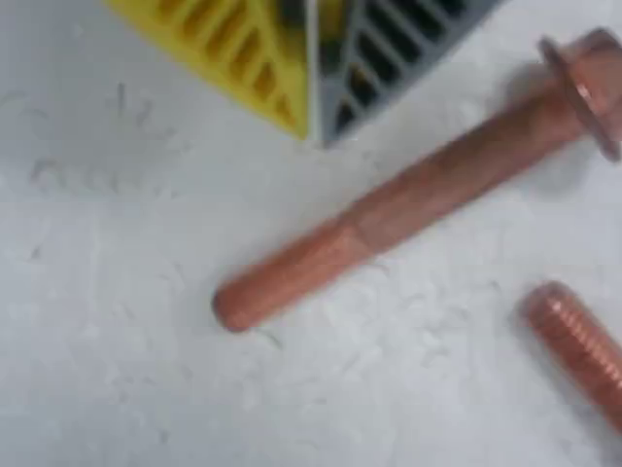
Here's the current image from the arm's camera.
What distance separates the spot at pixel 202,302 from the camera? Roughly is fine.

164 mm

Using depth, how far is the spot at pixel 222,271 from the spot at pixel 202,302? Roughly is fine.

13 mm

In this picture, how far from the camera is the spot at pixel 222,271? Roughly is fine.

168 mm

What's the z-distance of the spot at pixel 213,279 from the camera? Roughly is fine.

167 mm

